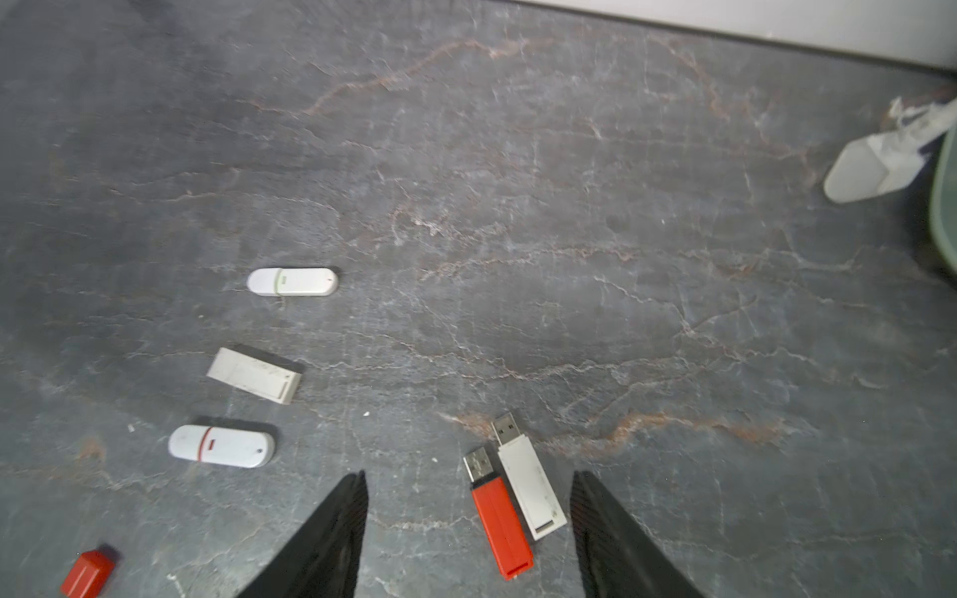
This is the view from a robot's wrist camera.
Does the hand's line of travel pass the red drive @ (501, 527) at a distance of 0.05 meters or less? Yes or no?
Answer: no
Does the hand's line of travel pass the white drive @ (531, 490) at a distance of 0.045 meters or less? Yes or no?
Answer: no
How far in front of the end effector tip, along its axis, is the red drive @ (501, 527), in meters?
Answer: About 0.037 meters.
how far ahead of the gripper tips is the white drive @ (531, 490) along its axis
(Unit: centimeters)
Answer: 4.7 centimeters ahead.
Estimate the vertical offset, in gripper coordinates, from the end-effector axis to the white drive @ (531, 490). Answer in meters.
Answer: Move the gripper 0.067 meters down.
